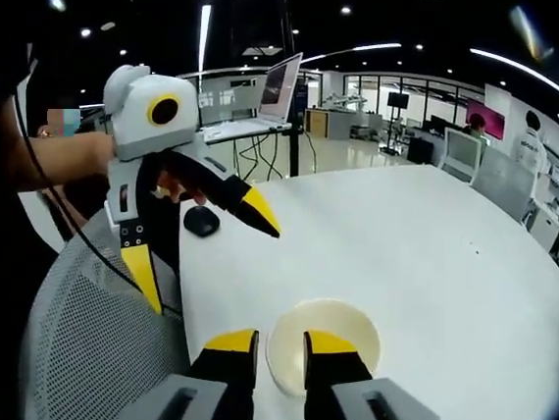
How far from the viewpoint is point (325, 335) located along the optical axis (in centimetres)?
9.5

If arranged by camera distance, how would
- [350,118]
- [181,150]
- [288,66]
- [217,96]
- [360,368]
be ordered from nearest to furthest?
[360,368] < [181,150] < [288,66] < [350,118] < [217,96]

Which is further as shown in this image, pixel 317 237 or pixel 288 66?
pixel 288 66

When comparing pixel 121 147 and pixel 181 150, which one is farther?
pixel 181 150

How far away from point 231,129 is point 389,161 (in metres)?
3.653

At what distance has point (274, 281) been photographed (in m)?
0.293

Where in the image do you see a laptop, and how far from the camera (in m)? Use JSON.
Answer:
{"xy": [263, 102], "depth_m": 0.791}

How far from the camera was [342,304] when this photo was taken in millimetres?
132

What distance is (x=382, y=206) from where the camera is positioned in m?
0.484

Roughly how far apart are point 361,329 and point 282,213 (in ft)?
1.149

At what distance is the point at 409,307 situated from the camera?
9.19 inches

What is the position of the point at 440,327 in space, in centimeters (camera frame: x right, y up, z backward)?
(23.5, -16.0, -19.3)

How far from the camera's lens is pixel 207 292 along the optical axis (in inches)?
10.73

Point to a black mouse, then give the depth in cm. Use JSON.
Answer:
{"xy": [201, 222], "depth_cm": 39.8}

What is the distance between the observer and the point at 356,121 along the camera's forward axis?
15.202 feet

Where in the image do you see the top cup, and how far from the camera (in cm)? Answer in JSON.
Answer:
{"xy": [341, 316], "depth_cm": 12.9}

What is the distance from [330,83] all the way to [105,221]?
6.807 m

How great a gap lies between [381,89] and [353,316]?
6.273 meters

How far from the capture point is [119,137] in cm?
12.1

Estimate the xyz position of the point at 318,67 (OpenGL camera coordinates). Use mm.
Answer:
(1157, 4411, -5147)

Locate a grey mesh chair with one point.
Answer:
(91, 333)
